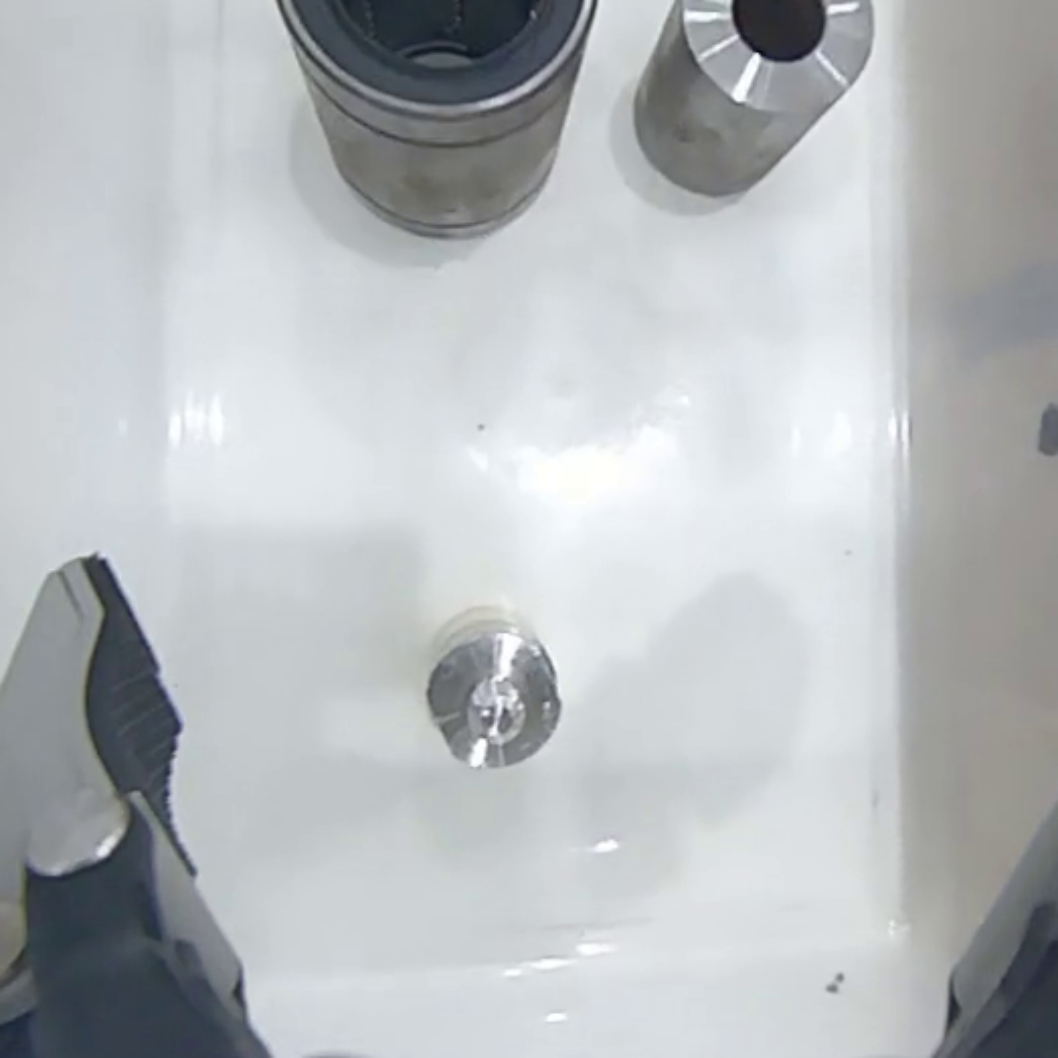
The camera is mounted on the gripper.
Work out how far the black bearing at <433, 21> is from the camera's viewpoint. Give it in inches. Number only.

7

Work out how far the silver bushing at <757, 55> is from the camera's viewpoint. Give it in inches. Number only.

7

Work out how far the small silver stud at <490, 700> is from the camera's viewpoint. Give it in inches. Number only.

7

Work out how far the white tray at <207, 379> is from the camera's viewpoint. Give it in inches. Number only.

8

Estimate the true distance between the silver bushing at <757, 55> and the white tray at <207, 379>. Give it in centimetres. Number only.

13

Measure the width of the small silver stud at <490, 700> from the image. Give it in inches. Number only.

1

